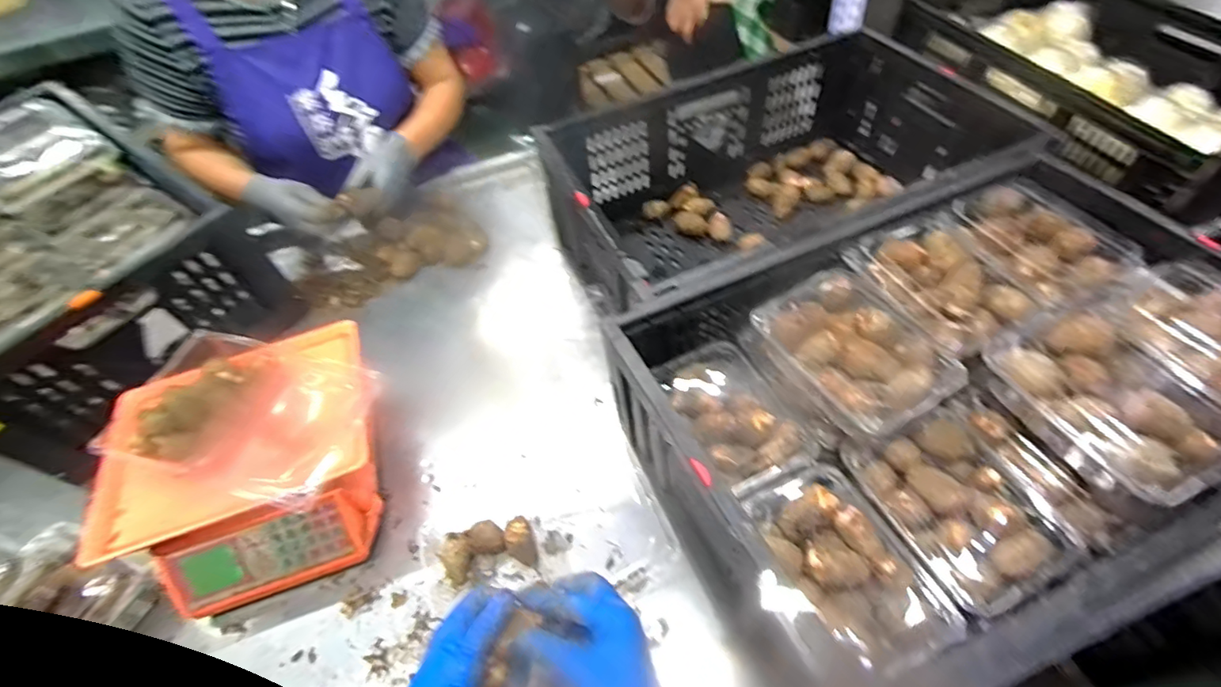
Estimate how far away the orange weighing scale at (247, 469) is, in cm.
65.6
